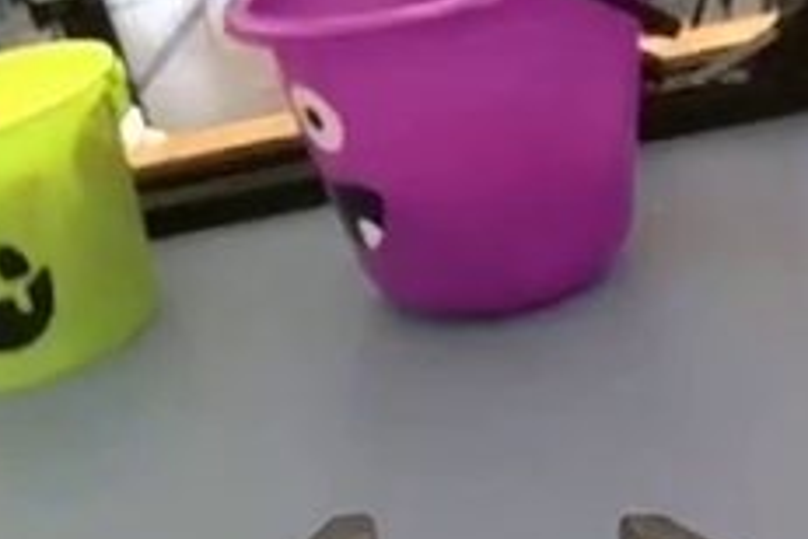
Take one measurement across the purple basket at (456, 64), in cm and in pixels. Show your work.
Actual span ≈ 12.6 cm
Edge pixels: (292, 103), (638, 103)
Span in pixels = 638 − 292 = 346 px
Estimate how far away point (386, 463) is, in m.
0.388
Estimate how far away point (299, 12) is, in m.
0.462
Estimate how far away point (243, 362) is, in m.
0.474
